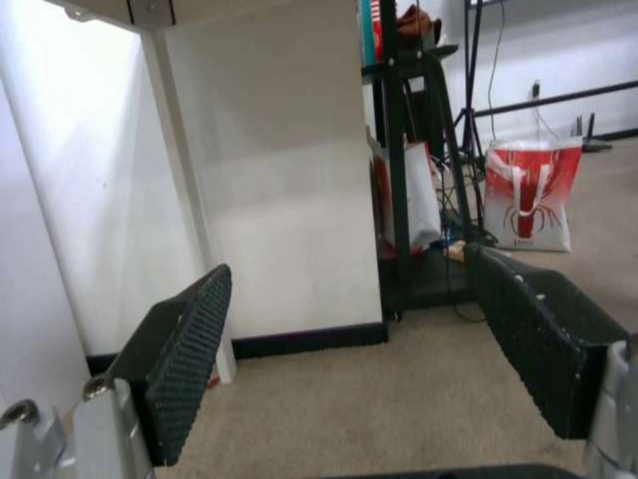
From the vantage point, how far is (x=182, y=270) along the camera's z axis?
934 millimetres

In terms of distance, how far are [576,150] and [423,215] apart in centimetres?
58.9

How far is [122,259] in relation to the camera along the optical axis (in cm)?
93.9

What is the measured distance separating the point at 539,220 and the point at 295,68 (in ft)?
3.307

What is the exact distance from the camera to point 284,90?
0.795 meters

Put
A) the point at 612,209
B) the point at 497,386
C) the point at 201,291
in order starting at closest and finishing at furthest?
the point at 201,291
the point at 497,386
the point at 612,209

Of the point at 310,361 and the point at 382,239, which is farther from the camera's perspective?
the point at 382,239

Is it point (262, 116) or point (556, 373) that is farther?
point (262, 116)

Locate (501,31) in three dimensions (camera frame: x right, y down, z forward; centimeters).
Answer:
(143.7, -128.5, 254.5)

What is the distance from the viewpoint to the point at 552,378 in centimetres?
8.5

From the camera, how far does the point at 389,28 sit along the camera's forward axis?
861 millimetres

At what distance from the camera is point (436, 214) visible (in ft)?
3.555

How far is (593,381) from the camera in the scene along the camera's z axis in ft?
0.249

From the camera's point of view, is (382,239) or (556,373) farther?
(382,239)

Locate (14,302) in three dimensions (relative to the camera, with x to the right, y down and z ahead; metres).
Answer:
(-0.764, 0.103, 0.792)

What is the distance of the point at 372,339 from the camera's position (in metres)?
0.934

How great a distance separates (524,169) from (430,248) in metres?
0.416

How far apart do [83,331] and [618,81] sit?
3775 mm

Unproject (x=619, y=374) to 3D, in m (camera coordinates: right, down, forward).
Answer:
(0.065, 0.021, 0.070)

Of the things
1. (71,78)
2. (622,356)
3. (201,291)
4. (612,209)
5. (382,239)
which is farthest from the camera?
(612,209)

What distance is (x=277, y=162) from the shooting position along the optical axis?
839mm

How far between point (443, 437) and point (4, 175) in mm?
1119

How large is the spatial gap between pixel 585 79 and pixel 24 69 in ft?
11.622
